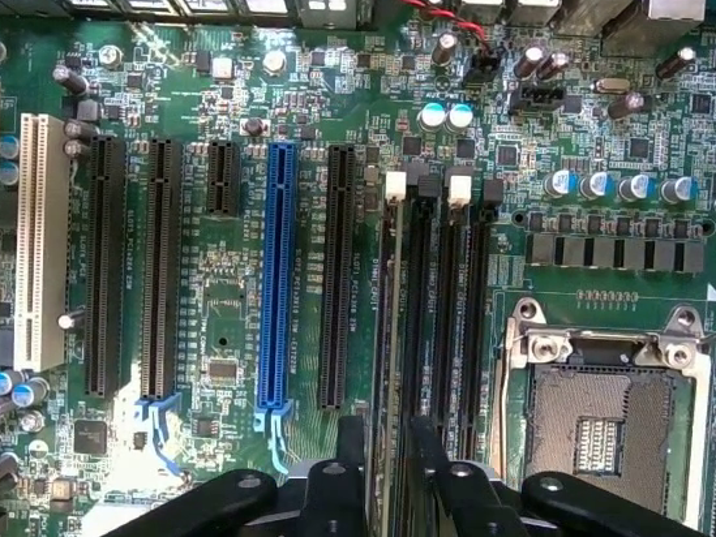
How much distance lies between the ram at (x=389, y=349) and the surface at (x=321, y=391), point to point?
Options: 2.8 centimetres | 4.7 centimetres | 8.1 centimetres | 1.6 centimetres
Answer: 2.8 centimetres
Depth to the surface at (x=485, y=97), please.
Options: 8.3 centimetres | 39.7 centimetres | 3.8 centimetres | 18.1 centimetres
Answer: 18.1 centimetres
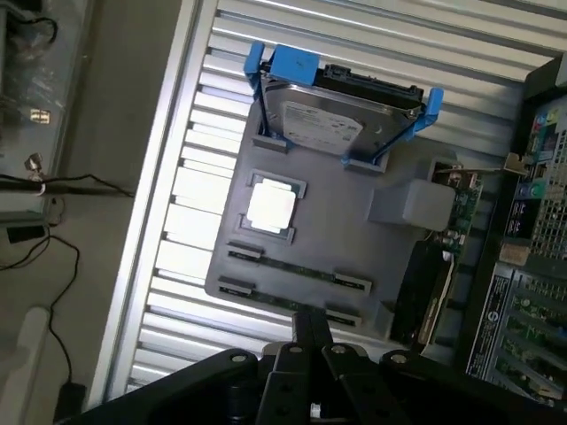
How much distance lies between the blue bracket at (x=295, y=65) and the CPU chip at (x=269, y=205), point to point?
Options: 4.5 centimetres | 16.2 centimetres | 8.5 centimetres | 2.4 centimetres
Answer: 16.2 centimetres
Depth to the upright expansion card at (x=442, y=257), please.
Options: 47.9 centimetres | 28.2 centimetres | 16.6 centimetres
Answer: 28.2 centimetres
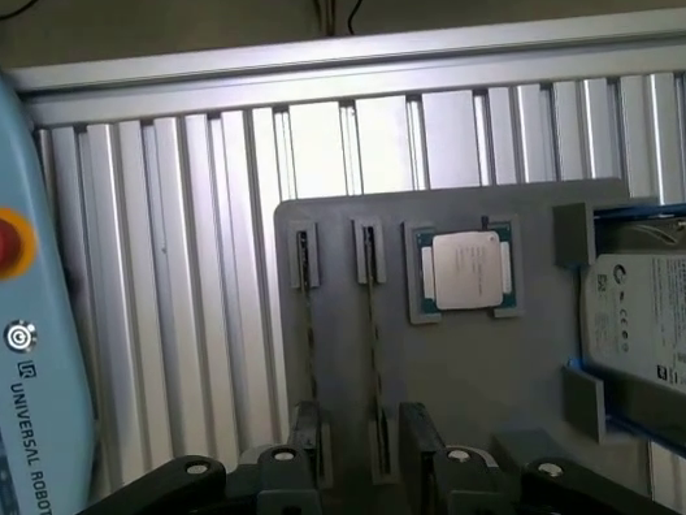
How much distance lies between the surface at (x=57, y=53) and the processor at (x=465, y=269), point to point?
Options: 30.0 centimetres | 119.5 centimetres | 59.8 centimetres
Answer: 119.5 centimetres
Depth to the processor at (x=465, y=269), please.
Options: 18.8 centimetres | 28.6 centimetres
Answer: 28.6 centimetres
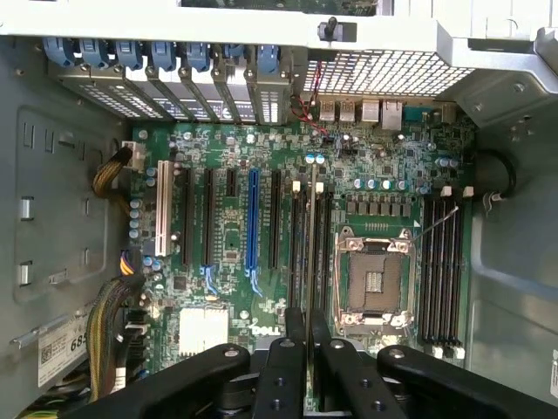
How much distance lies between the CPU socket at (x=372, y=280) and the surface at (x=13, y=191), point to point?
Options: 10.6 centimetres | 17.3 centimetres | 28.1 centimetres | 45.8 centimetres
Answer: 28.1 centimetres
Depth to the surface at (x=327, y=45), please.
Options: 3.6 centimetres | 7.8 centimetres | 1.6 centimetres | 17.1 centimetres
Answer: 17.1 centimetres
